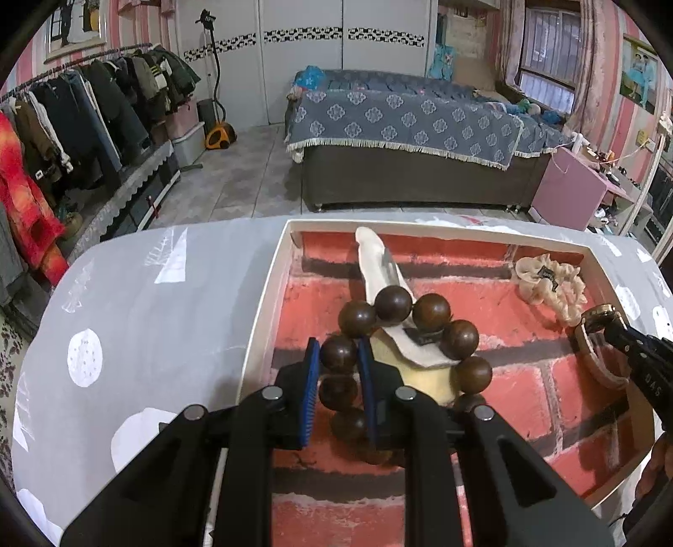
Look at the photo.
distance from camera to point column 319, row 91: 97 centimetres
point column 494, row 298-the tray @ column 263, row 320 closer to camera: The tray @ column 263, row 320
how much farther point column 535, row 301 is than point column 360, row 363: 8 centimetres
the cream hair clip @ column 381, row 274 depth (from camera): 16 centimetres
